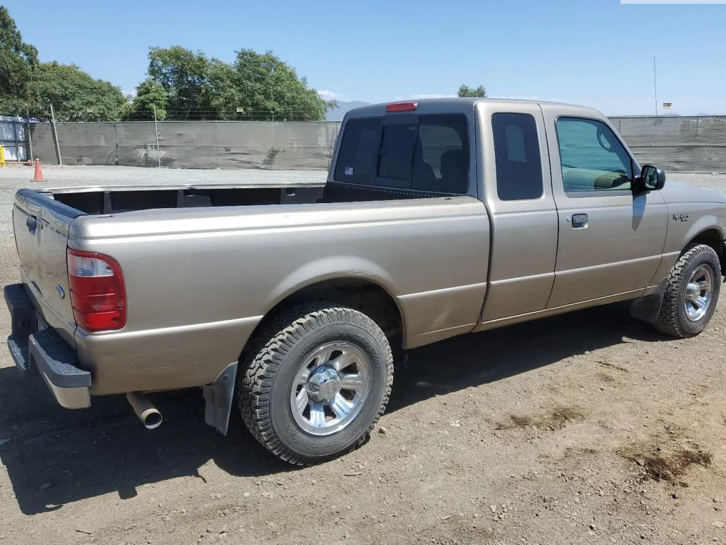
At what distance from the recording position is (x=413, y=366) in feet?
15.8

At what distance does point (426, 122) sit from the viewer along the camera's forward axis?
431 cm

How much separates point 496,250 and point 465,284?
1.00 ft

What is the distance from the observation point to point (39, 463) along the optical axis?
3.33 meters

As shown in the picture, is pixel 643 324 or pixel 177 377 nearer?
pixel 177 377

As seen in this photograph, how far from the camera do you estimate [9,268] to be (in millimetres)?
7478

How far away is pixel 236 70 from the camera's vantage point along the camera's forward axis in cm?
4681

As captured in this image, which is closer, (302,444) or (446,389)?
(302,444)

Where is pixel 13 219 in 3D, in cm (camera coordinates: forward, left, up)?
(400, 224, 34)

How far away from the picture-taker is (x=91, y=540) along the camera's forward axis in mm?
2739

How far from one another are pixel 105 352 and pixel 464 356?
3.06 m

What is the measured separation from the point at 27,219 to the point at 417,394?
2671 mm

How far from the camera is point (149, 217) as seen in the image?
2.75 m

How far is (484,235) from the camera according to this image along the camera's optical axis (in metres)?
3.76

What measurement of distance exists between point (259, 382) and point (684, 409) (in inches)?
113

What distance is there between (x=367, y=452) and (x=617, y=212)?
8.29 ft

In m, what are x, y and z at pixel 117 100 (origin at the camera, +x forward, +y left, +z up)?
(50.43, 19.87, 13.94)

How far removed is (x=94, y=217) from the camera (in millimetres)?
2685

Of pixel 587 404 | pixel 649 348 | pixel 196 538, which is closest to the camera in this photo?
pixel 196 538

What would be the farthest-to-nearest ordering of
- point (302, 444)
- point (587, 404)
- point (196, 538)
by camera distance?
1. point (587, 404)
2. point (302, 444)
3. point (196, 538)

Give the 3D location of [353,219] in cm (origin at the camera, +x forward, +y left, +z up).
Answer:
(327, 5, 28)

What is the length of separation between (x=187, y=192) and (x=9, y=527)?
2682 mm

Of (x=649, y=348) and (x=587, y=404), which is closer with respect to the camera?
(x=587, y=404)
